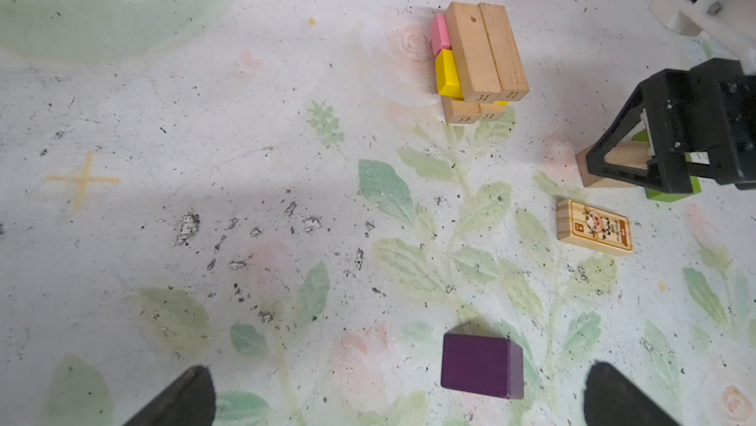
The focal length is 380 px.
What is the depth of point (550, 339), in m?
0.268
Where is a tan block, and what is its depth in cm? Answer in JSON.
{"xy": [478, 75], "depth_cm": 27.4}
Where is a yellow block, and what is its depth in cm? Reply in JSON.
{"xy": [443, 63], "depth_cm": 28.7}
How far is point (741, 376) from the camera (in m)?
0.310
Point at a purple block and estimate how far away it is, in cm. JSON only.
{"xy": [481, 362], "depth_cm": 22.8}
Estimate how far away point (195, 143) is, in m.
0.239
